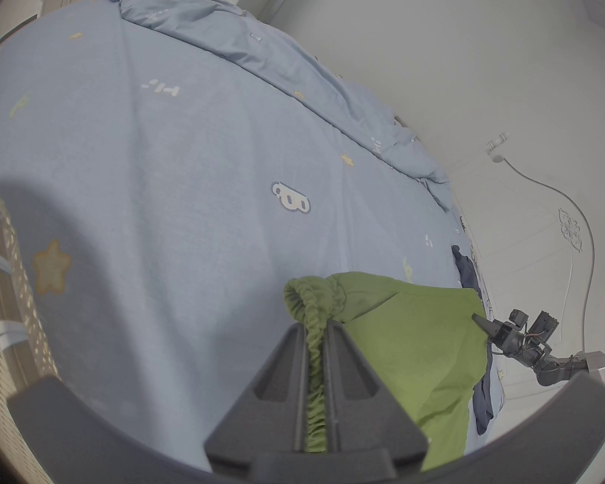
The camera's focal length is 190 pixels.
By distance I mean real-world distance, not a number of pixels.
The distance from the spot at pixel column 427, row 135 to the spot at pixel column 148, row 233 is 195 centimeters.
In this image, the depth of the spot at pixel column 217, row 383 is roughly 11 centimeters.
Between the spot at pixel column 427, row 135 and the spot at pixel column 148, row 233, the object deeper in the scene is the spot at pixel column 427, row 135.
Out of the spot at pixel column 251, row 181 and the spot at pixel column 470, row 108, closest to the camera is the spot at pixel column 251, row 181.
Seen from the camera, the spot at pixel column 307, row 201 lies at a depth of 23 centimeters.
